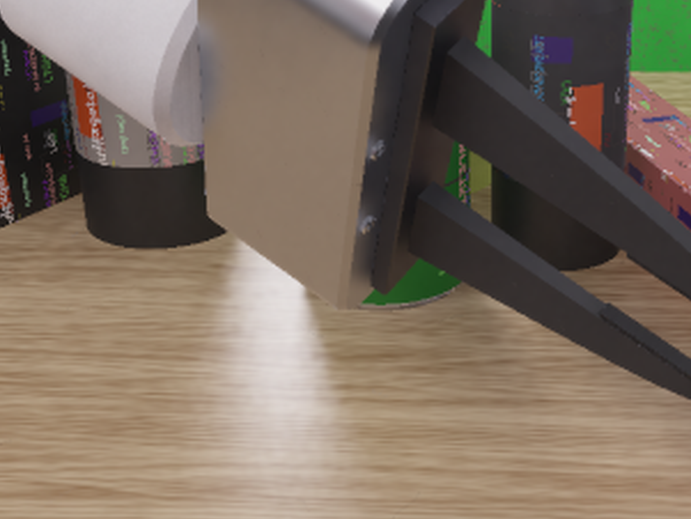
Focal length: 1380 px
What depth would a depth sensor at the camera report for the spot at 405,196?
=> The camera is 35.0 cm from the spot at 405,196.
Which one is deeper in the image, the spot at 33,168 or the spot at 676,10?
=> Probably the spot at 676,10.
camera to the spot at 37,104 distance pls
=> Roughly 66.7 cm.
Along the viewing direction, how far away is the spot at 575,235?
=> Maybe 59.3 cm.
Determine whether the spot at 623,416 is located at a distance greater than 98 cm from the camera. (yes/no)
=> No.
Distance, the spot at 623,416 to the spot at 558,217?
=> ~12.4 cm
